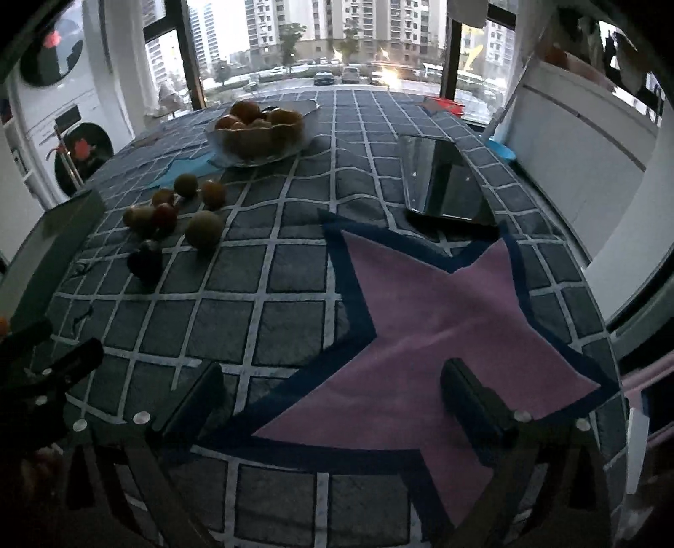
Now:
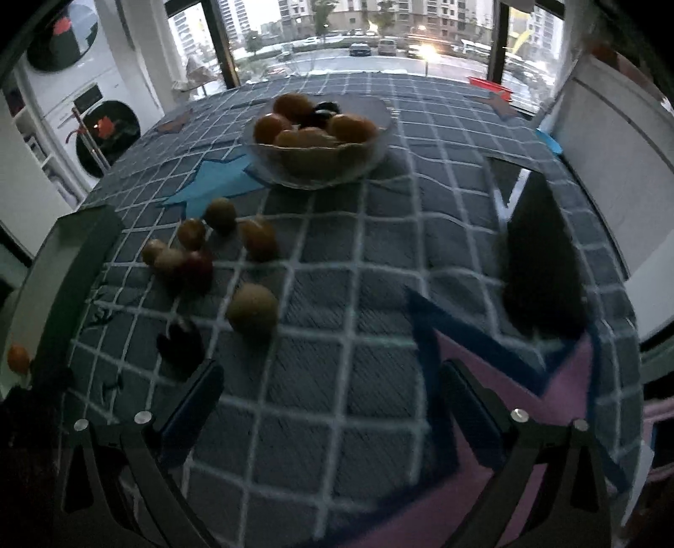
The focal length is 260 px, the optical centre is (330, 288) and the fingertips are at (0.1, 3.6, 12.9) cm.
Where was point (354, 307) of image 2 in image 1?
[277, 223]
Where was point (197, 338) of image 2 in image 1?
[159, 257]
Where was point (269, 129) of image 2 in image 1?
[226, 125]
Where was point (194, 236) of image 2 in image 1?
[165, 199]
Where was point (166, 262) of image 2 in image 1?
[141, 214]
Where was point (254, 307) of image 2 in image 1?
[203, 221]
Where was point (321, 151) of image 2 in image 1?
[260, 131]
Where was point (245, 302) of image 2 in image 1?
[197, 220]
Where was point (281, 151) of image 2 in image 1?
[231, 134]
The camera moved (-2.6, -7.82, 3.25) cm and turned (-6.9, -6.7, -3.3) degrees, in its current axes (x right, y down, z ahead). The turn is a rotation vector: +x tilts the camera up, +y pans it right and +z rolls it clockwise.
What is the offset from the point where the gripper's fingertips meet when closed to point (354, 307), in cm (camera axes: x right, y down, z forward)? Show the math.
In image 1: (277, 223)
Lens distortion: small
With the camera's turn undone = (277, 223) rotated by (6.9, 6.7, 3.3) degrees = (311, 188)
Shift in y = 188 - 307 = -119 px
Pixels from centre = 188 - 288 = -100 px
Depth = (focal length * move down - pixels from centre * move ahead) / shift = (260 * (-7.82) - (-100) * 3.25) / (-119) = (-2033.2 - (-325)) / (-119) = -1708.2 / (-119) = 14.4 cm
Right of the camera = (x - centre x) * depth / focal length = (354 - 330) * 14.4 / 260 = 1.3 cm
Down from the camera = (y - centre y) * depth / focal length = (307 - 288) * 14.4 / 260 = 1.1 cm
From the fingertips = (right, down, depth) - fingertips = (1.3, 1.1, 14.4) - (0.1, 3.6, 12.9) = (1.2, -2.5, 1.5) cm
If I closed now, would that point be between the fingertips? no
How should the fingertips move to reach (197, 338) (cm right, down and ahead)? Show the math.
In image 1: (159, 257)
Lens distortion: too large to triangulate
Estimated depth: about 13.1 cm
Right of the camera: about -7.5 cm
Down from the camera: about 2.8 cm
From the fingertips = (right, down, depth) - fingertips = (-7.5, 2.8, 13.1) - (0.1, 3.6, 12.9) = (-7.6, -0.8, 0.2) cm
If I closed now, would that point be between the fingertips? no
